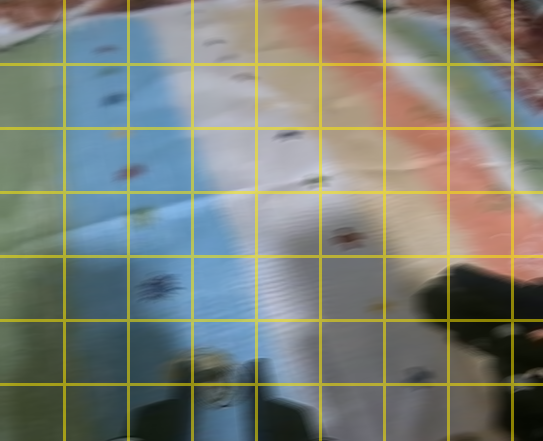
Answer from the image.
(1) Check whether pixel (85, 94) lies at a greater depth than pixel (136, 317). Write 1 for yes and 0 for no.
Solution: 1
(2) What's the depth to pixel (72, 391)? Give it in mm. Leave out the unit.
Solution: 197
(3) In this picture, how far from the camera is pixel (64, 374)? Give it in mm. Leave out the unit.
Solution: 202
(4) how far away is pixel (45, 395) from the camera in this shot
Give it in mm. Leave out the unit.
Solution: 190
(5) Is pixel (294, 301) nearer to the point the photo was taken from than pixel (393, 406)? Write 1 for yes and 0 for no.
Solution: 0
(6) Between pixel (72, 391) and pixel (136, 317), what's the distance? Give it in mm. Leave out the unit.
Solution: 63
